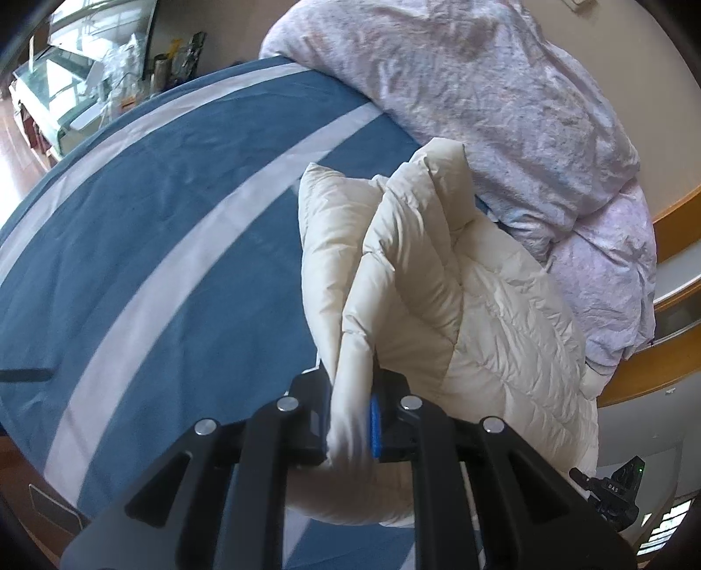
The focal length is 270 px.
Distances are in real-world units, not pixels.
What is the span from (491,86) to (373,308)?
393 millimetres

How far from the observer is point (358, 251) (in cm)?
13.4

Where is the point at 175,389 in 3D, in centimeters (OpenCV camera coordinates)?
(-10.6, 6.3, 13.3)

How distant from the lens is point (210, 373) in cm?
14.6

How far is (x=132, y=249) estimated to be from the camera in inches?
5.51

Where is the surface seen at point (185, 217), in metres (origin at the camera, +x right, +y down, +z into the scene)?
(-0.117, -0.050, 0.165)

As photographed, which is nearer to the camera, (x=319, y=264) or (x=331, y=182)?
(x=319, y=264)

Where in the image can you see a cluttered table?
[66, 97]

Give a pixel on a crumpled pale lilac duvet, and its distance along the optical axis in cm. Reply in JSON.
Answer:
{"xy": [504, 101], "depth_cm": 27.9}

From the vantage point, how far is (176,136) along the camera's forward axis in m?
0.184

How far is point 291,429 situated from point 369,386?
31 mm

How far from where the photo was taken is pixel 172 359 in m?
0.137

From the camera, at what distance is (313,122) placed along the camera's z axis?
0.269m

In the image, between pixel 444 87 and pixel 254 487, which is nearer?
pixel 254 487

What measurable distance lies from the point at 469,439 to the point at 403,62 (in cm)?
41.6

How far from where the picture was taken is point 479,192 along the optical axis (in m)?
0.381

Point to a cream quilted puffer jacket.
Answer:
[482,333]

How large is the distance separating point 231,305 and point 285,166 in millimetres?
133

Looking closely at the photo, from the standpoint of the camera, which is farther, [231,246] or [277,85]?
[277,85]

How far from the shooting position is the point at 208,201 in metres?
0.177
